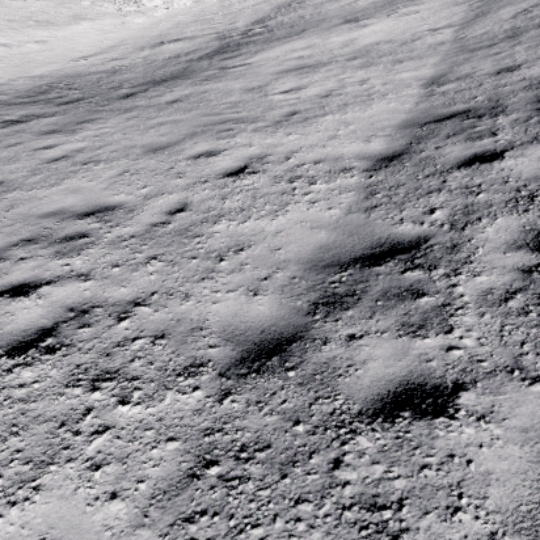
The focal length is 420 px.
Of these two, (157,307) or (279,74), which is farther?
(279,74)

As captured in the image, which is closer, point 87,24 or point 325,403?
point 325,403

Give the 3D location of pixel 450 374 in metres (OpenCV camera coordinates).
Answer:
(1.24, 0.74, 3.01)

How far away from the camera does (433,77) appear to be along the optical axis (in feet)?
31.5

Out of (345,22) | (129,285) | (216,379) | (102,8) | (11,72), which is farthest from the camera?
(102,8)

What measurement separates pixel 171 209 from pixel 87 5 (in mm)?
25625

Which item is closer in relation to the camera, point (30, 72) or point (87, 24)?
point (30, 72)

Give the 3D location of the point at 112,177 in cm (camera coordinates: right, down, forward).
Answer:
(-268, -153, 704)

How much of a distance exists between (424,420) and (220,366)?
151 centimetres

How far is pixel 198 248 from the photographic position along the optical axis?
195 inches

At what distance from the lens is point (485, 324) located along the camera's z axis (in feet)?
11.2

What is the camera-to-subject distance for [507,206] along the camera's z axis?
484 cm

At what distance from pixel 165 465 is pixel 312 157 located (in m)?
5.41

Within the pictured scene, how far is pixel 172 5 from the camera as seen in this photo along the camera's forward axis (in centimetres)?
2483

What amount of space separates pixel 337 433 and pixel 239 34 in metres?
18.7

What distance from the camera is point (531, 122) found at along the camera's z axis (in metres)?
6.58

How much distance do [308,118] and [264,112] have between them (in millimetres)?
1285

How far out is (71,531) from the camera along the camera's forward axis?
86.1 inches

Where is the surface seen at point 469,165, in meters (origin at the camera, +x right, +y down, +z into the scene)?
(2.47, -1.26, 5.79)

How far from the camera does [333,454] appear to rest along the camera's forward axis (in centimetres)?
253

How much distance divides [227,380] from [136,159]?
18.8ft

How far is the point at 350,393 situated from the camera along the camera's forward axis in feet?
9.64

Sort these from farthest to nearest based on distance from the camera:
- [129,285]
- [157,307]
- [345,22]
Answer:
[345,22] > [129,285] > [157,307]
